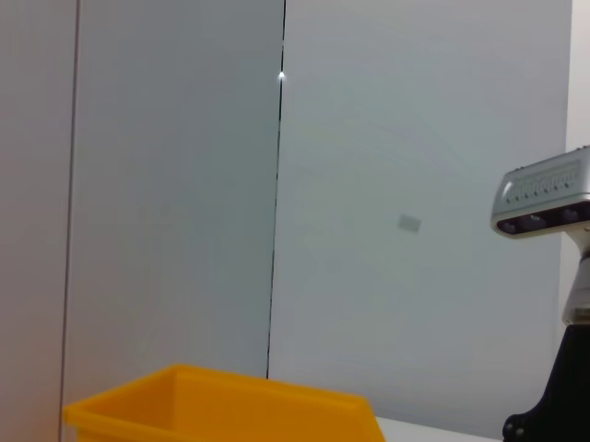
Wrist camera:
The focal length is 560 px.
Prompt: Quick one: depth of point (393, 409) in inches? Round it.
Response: Approximately 33 in

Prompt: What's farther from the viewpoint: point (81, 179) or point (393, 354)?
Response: Point (393, 354)

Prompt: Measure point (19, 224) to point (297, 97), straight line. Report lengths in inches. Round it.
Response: Approximately 20 in

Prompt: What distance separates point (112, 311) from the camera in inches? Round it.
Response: Approximately 21 in

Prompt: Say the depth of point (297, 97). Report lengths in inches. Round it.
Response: Approximately 34 in

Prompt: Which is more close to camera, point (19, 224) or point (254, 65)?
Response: Point (19, 224)

